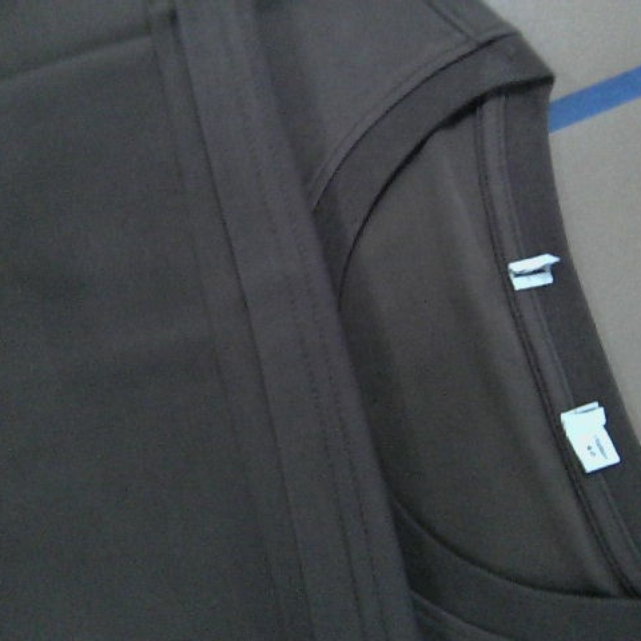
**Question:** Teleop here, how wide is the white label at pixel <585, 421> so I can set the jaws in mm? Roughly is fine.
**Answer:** 11

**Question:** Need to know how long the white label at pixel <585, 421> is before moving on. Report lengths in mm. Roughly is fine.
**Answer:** 19

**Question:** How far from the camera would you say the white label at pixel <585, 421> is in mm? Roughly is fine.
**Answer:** 188

